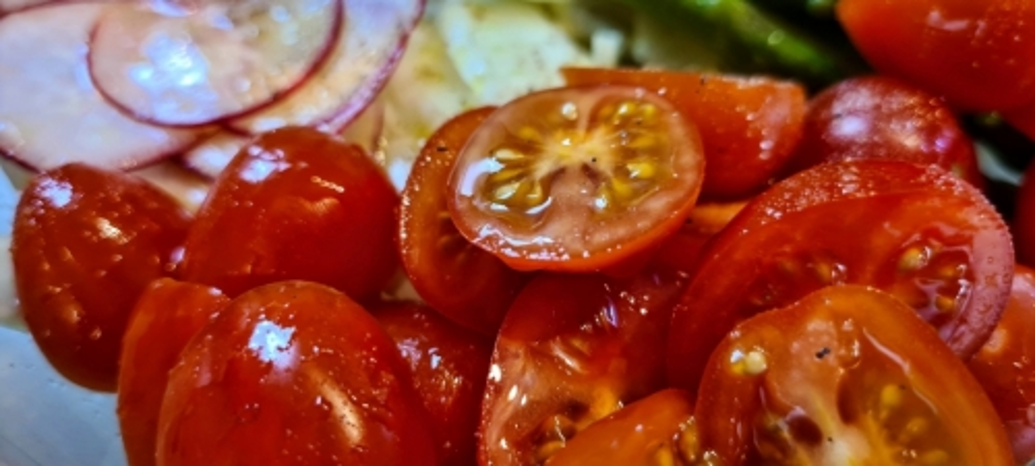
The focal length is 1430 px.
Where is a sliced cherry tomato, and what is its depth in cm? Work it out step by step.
Location: (851, 247)
Opposite edges: (690, 284), (1004, 230)
Size in the image = sqrt((1004 - 690)^2 + (284 - 230)^2) = 319 px
True size ≈ 2.9 cm
Distance from the camera = focal length * true size / size in the image = 1430 * 2.9 / 319 = 13.0 cm
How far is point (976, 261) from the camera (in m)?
0.13
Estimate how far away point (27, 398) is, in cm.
15.5
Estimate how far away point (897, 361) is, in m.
0.12
